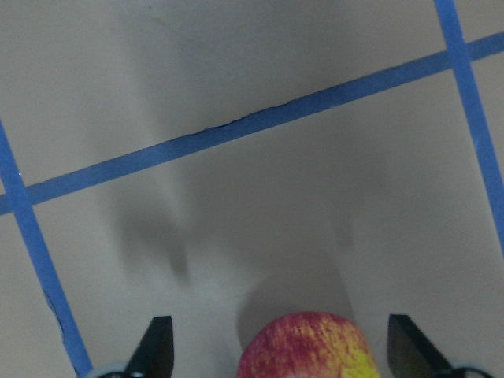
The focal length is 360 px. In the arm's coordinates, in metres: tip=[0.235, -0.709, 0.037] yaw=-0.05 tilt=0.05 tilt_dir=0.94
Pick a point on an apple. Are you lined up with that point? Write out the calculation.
Apple: at (312, 344)
Going straight down, the gripper lands at: (275, 294)
Error right in the picture ~ 0.010 m
Error up in the picture ~ -0.004 m
Picture right, in the arm's axes = (cos(yaw), sin(yaw)) = (cos(-0.05), sin(-0.05)) = (0.999, -0.050)
Picture up, in the arm's axes = (-sin(yaw), cos(yaw)) = (0.050, 0.999)
Move = error right * picture right + error up * picture up = 0.010 * (0.999, -0.050) + (-0.004) * (0.050, 0.999) = (0.010, -0.004) m
Target = tip + move = (0.235, -0.709) + (0.010, -0.004) = (0.245, -0.713) m
Distance to move = sqrt(0.010**2 + (-0.004)**2) = 0.011 m
Lined up (within 0.02 m)? 0.011 < 0.02, so yes
